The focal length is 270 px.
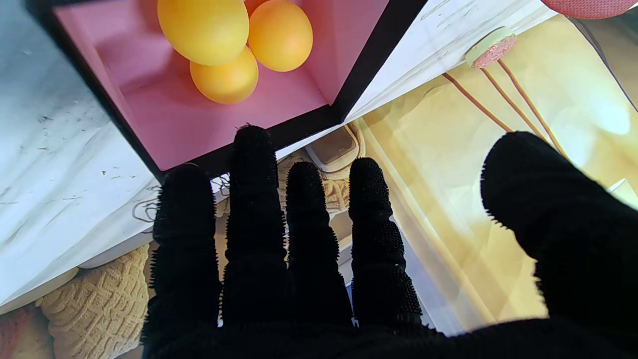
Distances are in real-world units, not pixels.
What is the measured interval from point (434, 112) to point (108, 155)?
585 mm

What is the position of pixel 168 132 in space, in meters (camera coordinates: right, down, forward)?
(-0.090, -0.028, 0.163)

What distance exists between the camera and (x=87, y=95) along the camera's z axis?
0.155 meters

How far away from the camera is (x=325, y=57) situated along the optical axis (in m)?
0.184

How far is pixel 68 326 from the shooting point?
1.666 ft

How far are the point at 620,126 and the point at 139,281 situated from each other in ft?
3.594

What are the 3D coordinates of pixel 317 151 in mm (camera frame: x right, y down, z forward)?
(1, -58, 567)

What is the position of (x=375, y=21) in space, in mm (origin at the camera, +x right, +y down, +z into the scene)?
(30, -81, 139)

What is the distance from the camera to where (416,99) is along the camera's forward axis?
604 millimetres

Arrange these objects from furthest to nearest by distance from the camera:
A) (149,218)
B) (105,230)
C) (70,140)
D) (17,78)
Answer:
1. (149,218)
2. (105,230)
3. (70,140)
4. (17,78)

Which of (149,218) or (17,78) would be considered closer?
(17,78)

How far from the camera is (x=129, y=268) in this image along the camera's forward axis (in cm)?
52.3

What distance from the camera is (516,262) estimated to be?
20.58 inches

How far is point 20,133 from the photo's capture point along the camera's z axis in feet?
0.499

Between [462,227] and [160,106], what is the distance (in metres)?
0.550

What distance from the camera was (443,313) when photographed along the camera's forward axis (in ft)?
1.623

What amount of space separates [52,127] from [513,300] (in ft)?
2.224

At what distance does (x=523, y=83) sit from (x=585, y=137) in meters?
0.179

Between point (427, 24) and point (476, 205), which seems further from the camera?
point (476, 205)

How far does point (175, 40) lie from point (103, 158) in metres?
0.150

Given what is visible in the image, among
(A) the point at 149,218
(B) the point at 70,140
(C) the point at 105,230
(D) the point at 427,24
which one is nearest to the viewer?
(B) the point at 70,140

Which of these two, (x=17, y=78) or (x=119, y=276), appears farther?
(x=119, y=276)

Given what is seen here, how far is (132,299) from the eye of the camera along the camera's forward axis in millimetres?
512
